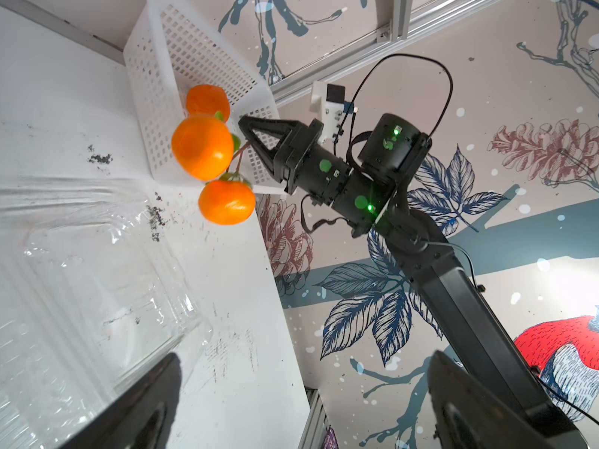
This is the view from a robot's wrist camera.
Relative to the spot at pixel <499, 381>, how far back does the spot at pixel <522, 291> sit (millimeters)? Just the number. Answer: 225
Relative to the spot at pixel <167, 149>, how far back does the spot at pixel <478, 200> sit (millimeters)? Just the number. Answer: 170
Relative to the spot at pixel <55, 21>, how far back does the spot at pixel <569, 317> sit (millimeters)? Just the number. Answer: 166
What's the distance to the spot at pixel <537, 233> from the camera position (millimeters)? Just the number. Answer: 465
Measure the spot at pixel <569, 317> to the spot at pixel <522, 291>, straight line. Use millimeters. Just the number. Answer: 87
Estimate the real-world distance between the spot at pixel <167, 149> and the spot at pixel <55, 21>. Use millimeters. Just the number. Answer: 185
